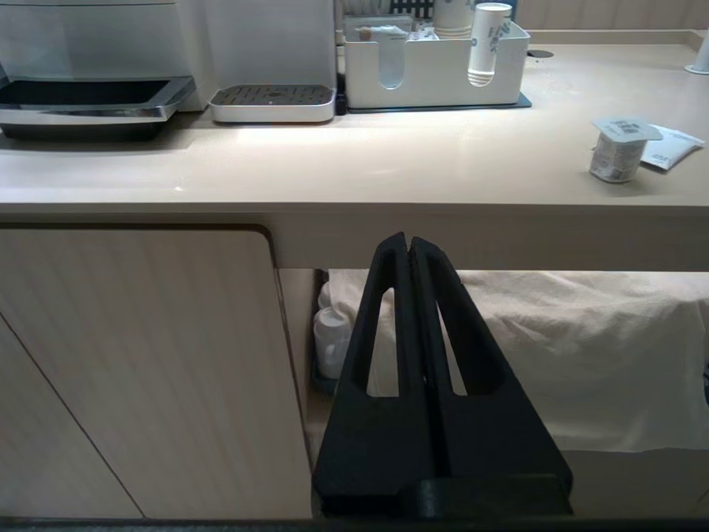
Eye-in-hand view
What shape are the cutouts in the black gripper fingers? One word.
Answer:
triangular
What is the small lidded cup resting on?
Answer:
the white countertop
Find the distance between the cabinet door at pixel [116, 355] and point [513, 317]. Use centimeters.
Answer:
About 64.3cm
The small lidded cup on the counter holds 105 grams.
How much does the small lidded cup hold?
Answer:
105 grams
Compare the depth of point [77, 483] and the cabinet door at pixel [116, 355]; which is closer to the camera?
Answer:
The cabinet door at pixel [116, 355]
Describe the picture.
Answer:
Black gripper fingers point toward a pale counter holding machines with drip trays, a white organizer, a small lidded cup and a packet, with light wood cabinetry and a pale cloth below.
